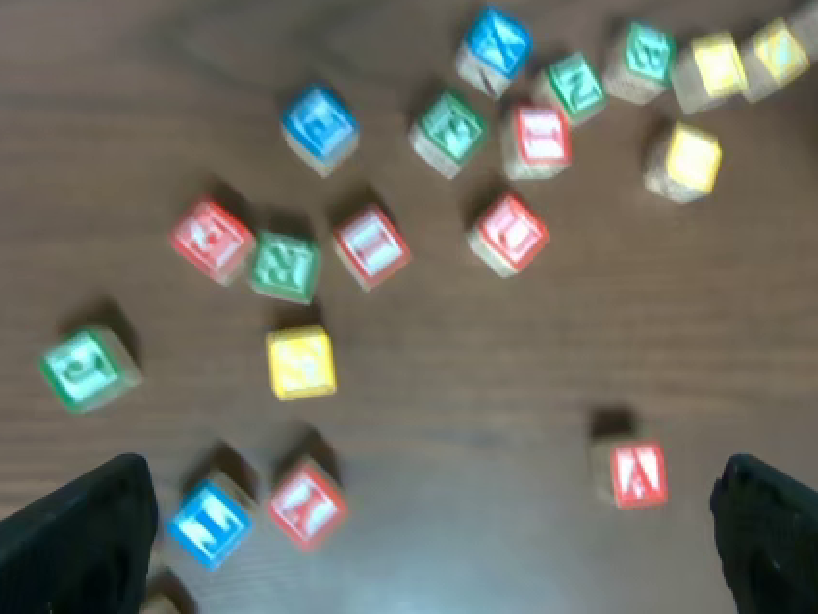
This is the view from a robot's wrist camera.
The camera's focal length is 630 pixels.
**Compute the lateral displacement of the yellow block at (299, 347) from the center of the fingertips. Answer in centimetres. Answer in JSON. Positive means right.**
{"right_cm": -6.7}

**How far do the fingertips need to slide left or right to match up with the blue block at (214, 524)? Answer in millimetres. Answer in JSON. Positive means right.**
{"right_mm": -105}

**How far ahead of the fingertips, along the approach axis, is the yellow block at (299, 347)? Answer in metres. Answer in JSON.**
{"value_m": 0.200}

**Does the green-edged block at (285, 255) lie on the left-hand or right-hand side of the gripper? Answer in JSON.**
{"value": "left"}

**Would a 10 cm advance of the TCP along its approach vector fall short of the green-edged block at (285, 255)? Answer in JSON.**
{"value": true}

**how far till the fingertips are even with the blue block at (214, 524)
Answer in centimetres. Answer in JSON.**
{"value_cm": 14.8}

